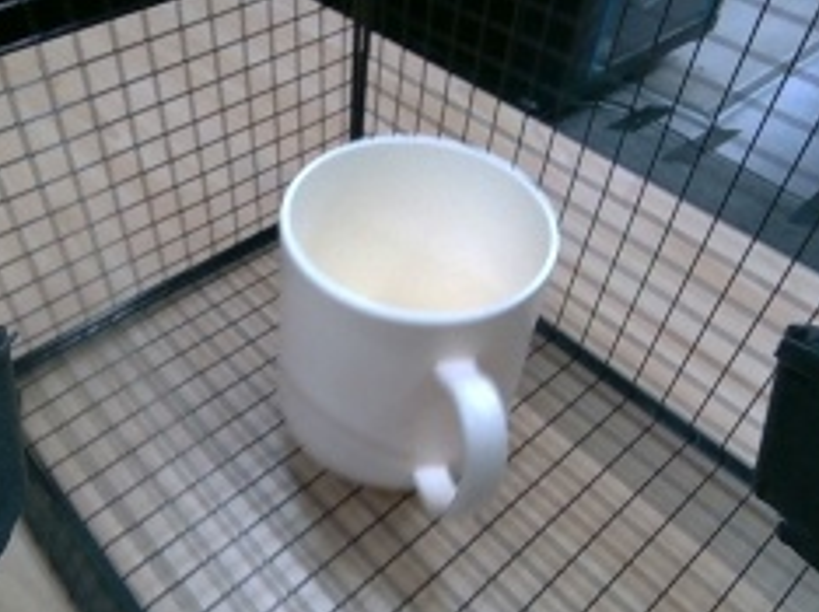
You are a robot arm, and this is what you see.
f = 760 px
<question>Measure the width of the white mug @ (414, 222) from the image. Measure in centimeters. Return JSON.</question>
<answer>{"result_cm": 7.3}</answer>
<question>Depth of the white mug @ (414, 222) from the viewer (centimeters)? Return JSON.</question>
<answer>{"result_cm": 26.9}</answer>
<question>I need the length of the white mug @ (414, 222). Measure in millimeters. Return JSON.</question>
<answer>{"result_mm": 114}</answer>
